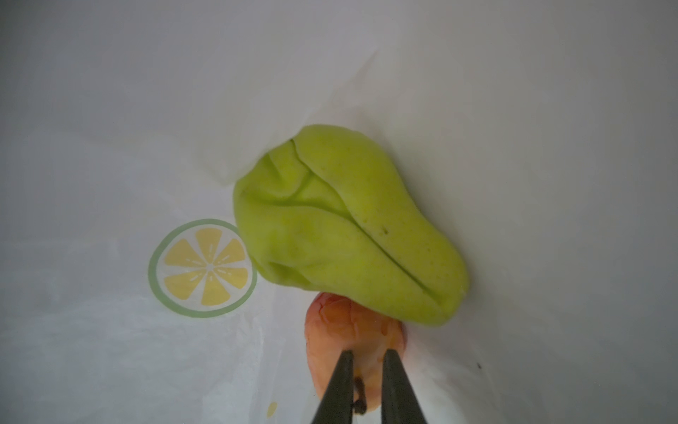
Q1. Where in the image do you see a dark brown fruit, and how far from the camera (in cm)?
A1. dark brown fruit not visible

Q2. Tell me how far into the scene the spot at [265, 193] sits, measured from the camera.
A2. around 7.6 cm

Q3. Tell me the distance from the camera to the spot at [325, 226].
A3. around 7.2 cm

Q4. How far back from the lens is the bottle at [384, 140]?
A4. not in the image

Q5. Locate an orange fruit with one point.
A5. [337, 322]

